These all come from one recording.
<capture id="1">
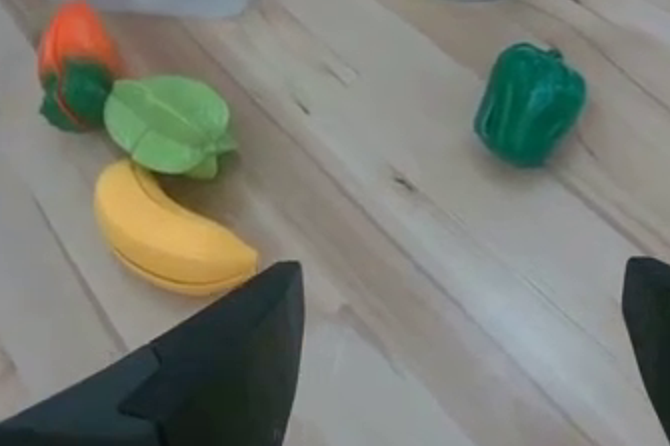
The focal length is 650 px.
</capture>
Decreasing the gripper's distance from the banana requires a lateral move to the left.
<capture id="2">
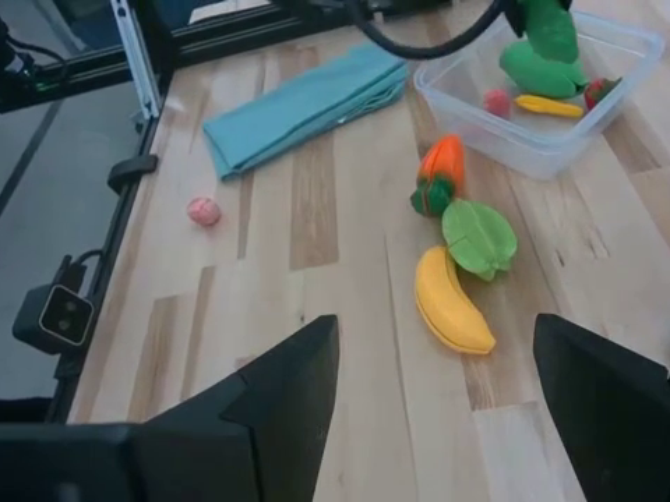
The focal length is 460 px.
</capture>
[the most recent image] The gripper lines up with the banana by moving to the right.
